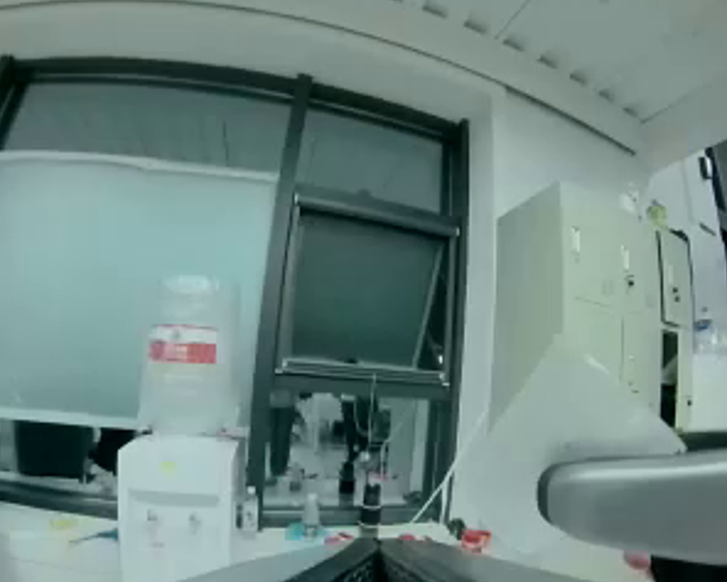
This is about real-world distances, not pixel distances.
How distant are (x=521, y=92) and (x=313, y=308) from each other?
5.398 ft

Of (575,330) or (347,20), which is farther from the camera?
(347,20)

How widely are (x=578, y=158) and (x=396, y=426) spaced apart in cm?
190.9

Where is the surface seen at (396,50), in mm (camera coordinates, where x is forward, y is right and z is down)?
(1739, 157, -1206)

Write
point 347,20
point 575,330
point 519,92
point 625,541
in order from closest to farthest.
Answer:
point 625,541 → point 575,330 → point 347,20 → point 519,92

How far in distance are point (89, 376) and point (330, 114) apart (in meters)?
1.802

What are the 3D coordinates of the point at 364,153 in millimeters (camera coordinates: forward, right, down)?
(2058, 5, -769)

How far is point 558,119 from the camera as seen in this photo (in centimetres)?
200.0

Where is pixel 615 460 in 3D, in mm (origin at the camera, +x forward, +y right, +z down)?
(95, 80, 51)

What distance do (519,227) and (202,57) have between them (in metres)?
1.759

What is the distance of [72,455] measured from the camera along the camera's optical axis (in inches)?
63.21

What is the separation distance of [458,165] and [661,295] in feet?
4.122

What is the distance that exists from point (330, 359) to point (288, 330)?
0.340 m

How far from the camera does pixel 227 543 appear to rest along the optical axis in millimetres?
796

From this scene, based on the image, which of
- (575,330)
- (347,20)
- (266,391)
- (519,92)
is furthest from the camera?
(519,92)

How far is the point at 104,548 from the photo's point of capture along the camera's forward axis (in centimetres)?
94.8

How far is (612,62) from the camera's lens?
69.29 inches

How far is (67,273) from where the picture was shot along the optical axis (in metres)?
1.445

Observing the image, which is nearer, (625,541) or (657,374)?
(625,541)

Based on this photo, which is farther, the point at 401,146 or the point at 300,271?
the point at 401,146

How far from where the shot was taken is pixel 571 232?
48.92 inches

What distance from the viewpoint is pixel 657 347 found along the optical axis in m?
1.261

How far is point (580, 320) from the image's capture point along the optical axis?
3.840ft
